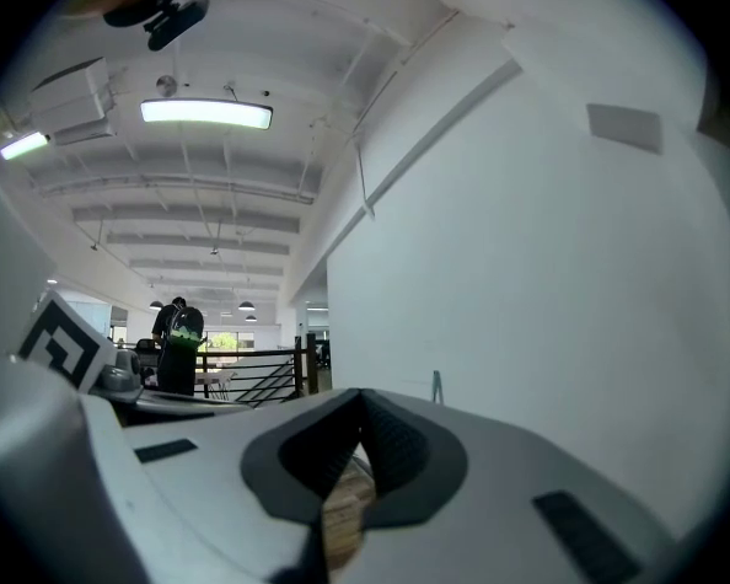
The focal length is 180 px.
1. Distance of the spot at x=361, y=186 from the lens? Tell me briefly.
I'd say 4.5 feet.
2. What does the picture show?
A wide-angle view past a gripper into a bright indoor space with white walls, ceiling lights, a dark railing and a person wearing a backpack.
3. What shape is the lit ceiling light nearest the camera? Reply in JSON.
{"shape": "long rectangle"}
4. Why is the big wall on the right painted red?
The big wall on the right is white, not red.
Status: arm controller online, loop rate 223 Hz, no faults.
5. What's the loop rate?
223 Hz
